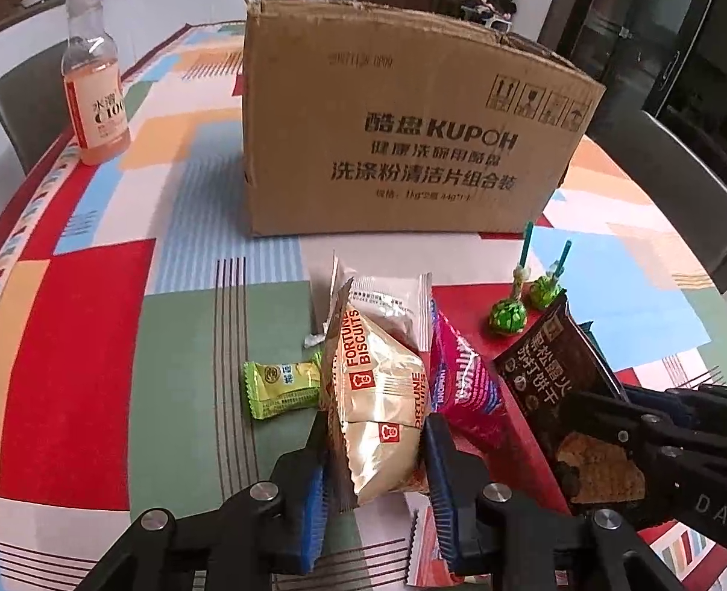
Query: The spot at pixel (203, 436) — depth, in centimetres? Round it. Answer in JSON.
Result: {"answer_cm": 16}
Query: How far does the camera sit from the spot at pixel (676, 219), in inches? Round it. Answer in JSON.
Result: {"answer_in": 19}
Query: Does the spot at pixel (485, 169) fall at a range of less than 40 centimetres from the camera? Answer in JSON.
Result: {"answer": true}
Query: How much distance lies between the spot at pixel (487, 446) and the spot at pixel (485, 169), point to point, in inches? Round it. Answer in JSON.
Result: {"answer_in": 7}
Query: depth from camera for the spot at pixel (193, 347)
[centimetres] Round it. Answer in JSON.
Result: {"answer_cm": 19}
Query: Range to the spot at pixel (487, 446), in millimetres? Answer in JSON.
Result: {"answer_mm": 173}
